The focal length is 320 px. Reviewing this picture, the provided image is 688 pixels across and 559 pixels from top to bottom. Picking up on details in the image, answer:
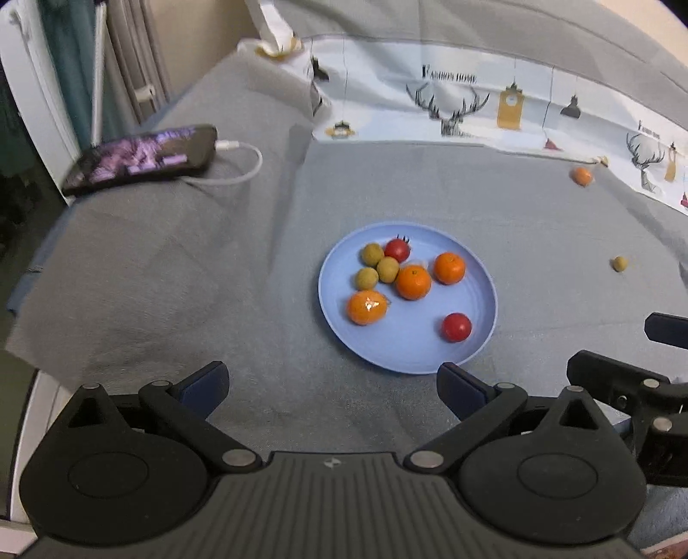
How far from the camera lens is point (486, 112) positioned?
0.589m

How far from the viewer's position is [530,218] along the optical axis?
44.4cm

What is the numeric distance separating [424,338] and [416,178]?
0.293 metres

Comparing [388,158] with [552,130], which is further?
[552,130]

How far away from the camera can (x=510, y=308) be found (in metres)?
0.352

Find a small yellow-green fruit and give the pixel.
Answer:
(619, 263)

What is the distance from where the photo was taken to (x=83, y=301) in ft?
0.557

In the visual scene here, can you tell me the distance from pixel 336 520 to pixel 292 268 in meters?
0.335

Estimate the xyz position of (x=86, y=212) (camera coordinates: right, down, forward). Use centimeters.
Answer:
(-21.0, -6.3, 20.4)

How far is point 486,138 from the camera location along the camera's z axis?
578 millimetres

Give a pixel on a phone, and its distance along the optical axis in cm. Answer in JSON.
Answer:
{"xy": [142, 159], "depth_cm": 24.1}

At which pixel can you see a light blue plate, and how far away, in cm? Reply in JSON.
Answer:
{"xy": [430, 357], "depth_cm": 31.3}

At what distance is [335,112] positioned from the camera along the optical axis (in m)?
0.614

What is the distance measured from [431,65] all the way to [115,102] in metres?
0.766

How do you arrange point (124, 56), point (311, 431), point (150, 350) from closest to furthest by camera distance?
point (150, 350) → point (311, 431) → point (124, 56)

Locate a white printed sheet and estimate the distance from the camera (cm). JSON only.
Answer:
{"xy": [473, 108], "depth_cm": 58.8}

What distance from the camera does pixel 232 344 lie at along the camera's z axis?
0.249 meters

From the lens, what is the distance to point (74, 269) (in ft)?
0.581

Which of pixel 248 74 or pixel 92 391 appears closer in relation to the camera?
pixel 92 391

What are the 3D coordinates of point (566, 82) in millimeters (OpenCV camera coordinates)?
(533, -472, 474)

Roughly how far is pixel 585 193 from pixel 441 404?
55.5 cm
